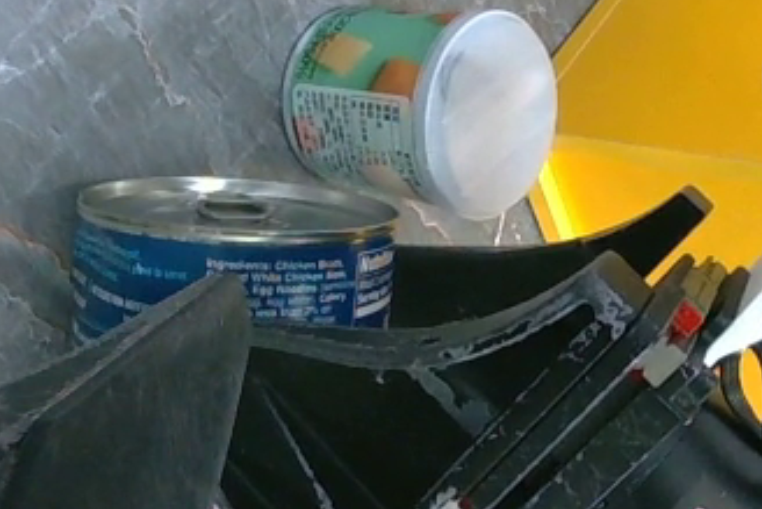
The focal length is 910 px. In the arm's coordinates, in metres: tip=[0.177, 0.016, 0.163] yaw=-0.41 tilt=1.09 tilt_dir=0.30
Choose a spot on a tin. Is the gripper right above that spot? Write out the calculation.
Tin: at (307, 249)
Where the gripper would land: (2, 167)
Error right in the picture ≈ 0.028 m
Error up in the picture ≈ -0.015 m
Picture right, in the arm's axes = (cos(yaw), sin(yaw)) = (cos(-0.41), sin(-0.41)) = (0.917, -0.399)
Picture up, in the arm's axes = (-sin(yaw), cos(yaw)) = (0.399, 0.917)
Move = error right · picture right + error up · picture up = 0.028 · (0.917, -0.399) + (-0.015) · (0.399, 0.917) = (0.020, -0.025) m
Goal = tip + move = (0.177, 0.016) + (0.020, -0.025) = (0.197, -0.009) m
Distance to move = √(0.020² + (-0.025)²) = 0.032 m
Lined up (within 0.02 m)? 0.032 ≥ 0.02, so no
